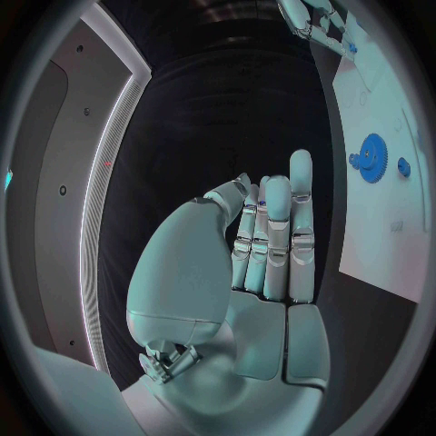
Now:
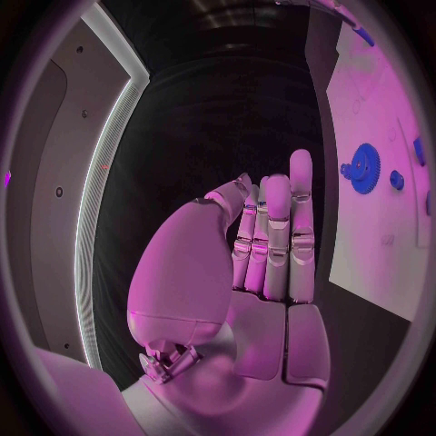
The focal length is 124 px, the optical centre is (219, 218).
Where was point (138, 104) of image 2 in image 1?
[140, 101]
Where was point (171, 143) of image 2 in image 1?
[174, 139]
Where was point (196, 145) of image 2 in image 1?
[200, 140]
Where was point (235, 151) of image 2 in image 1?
[240, 144]
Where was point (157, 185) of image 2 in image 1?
[162, 181]
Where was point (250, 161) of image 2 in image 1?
[255, 154]
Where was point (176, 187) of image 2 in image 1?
[181, 182]
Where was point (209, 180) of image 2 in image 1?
[214, 174]
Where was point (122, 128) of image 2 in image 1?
[124, 125]
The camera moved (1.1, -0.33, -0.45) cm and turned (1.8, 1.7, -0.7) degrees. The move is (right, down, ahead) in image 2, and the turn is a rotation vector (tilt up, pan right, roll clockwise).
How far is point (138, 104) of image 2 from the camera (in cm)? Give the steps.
Same point in image 1: (140, 101)
Lens distortion: too large to triangulate
Estimated depth ≈ 103.0 cm
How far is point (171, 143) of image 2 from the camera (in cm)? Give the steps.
Same point in image 1: (174, 139)
Lens distortion: too large to triangulate
Estimated depth ≈ 75.6 cm
